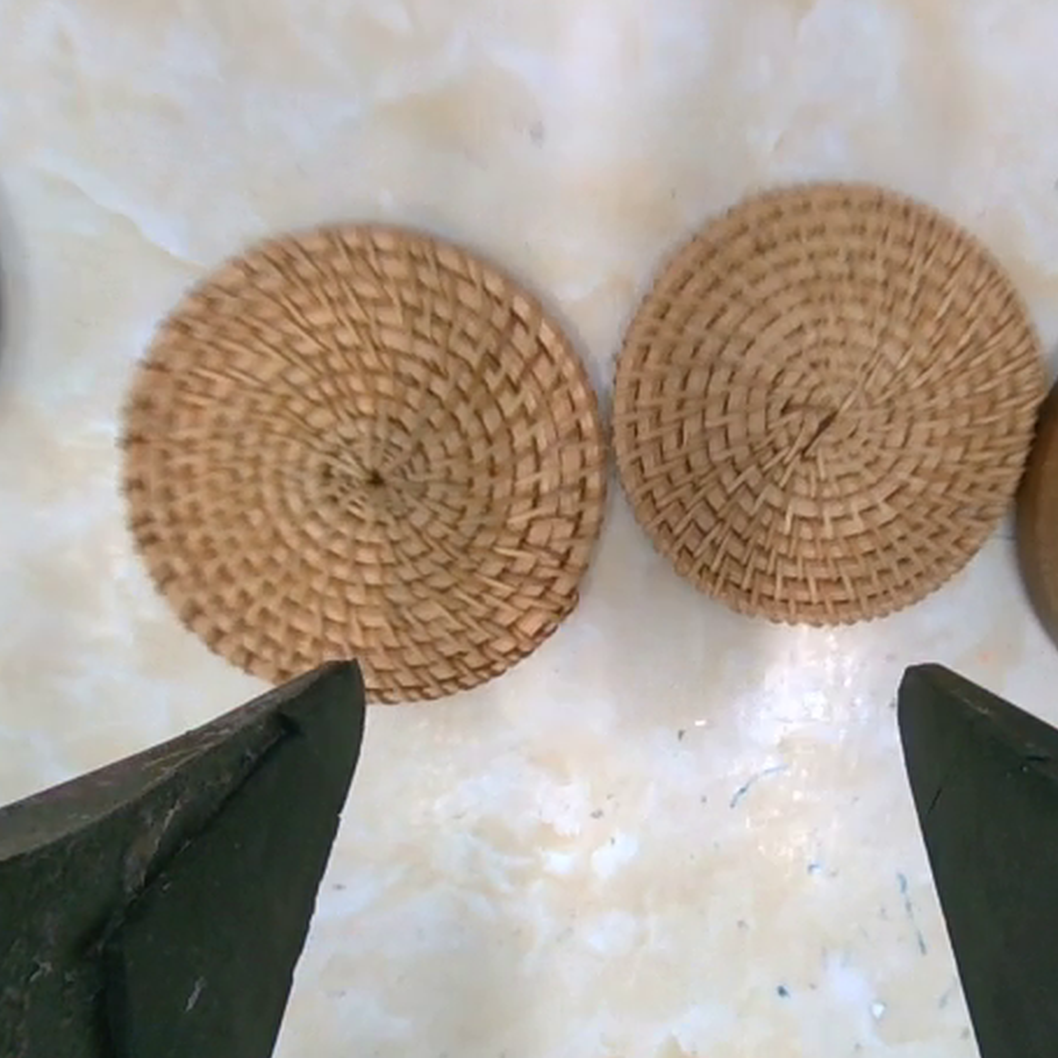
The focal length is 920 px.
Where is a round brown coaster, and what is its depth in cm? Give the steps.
Pixel: (366, 459)
Edges: (126, 465), (603, 465)
Apparent size = 603 − 126 = 477 px
Actual size ≈ 10.6 cm
Depth = focal length × actual size ÷ apparent size = 920 × 10.6 ÷ 477 = 20.4 cm
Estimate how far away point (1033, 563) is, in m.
0.212
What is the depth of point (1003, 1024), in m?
0.106
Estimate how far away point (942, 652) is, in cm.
22.3
